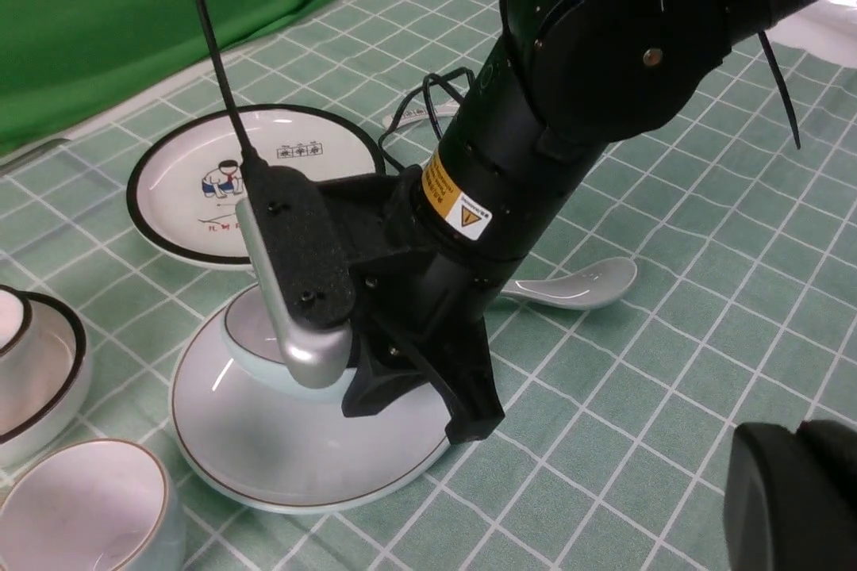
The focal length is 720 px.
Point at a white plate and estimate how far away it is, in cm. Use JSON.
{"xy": [294, 458], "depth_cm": 41.1}
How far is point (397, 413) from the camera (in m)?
0.436
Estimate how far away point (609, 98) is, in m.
0.250
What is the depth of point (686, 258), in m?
0.552
